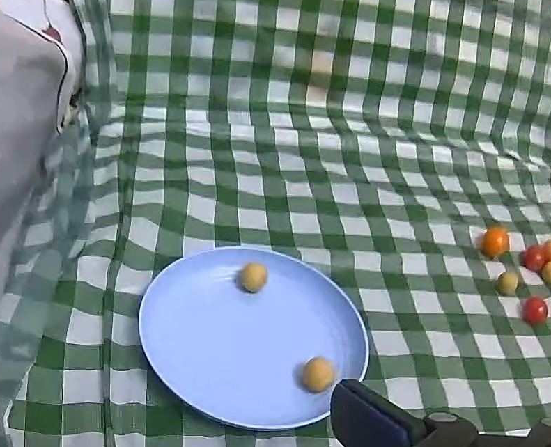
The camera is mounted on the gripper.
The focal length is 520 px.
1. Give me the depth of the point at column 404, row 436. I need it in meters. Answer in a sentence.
The point at column 404, row 436 has a depth from the camera of 0.101 m.
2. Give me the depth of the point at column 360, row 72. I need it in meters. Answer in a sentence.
The point at column 360, row 72 has a depth from the camera of 0.775 m.
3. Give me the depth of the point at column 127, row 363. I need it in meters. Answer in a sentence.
The point at column 127, row 363 has a depth from the camera of 0.389 m.
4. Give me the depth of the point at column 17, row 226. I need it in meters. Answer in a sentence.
The point at column 17, row 226 has a depth from the camera of 0.465 m.
